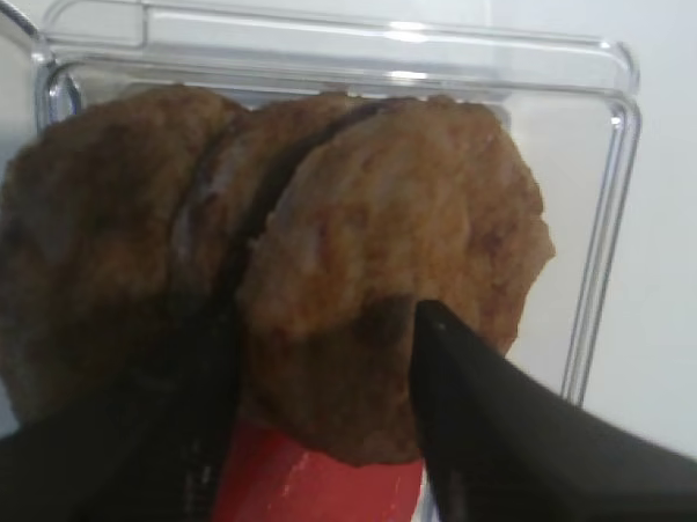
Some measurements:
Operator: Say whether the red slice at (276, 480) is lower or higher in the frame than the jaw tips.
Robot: Lower
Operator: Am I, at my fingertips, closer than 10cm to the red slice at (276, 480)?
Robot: Yep
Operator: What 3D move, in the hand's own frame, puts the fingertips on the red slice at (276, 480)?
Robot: Left: 1.4cm, down: 5.5cm, forward: 1.6cm
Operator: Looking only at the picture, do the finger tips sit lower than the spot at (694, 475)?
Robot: Nope
